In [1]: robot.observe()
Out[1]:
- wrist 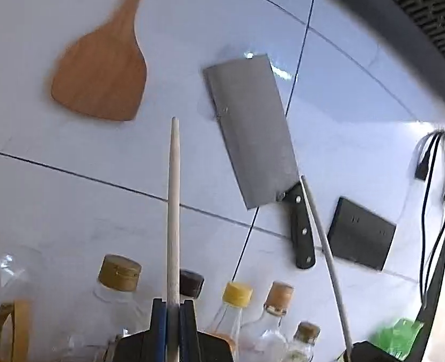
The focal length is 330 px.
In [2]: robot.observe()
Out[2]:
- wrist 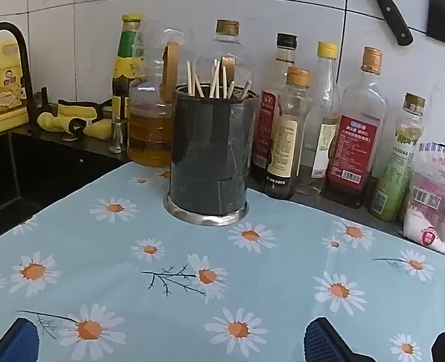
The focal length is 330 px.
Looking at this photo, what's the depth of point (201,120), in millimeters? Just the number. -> 376
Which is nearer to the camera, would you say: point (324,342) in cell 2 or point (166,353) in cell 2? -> point (324,342) in cell 2
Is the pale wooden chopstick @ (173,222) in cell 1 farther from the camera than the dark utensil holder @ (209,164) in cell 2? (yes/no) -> No
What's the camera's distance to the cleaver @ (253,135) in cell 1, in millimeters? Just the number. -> 399
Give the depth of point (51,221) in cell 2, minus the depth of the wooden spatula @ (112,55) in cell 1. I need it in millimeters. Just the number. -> 65
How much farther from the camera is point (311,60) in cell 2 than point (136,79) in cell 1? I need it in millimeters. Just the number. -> 191
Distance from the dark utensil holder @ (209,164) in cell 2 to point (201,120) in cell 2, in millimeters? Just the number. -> 54
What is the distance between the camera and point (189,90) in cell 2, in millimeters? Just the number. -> 430
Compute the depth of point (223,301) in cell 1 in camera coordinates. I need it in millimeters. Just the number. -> 360
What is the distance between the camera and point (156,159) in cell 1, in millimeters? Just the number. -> 359
